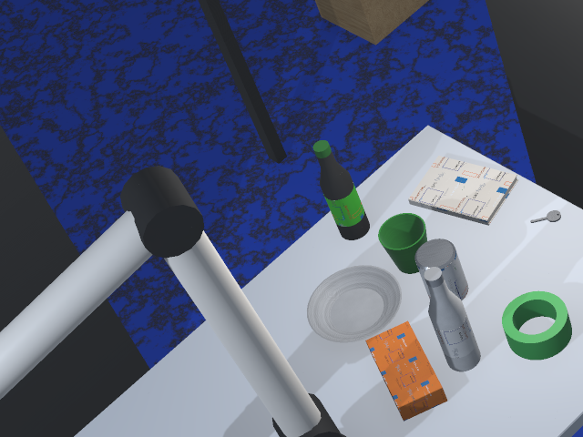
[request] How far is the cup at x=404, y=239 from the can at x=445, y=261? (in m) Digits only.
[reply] 0.19
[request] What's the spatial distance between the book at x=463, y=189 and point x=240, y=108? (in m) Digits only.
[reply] 1.69
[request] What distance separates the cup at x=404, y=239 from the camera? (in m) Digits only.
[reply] 2.86
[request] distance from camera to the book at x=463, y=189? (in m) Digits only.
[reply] 2.92
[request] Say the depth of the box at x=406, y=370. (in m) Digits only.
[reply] 2.63
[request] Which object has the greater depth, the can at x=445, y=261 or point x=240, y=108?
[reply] point x=240, y=108
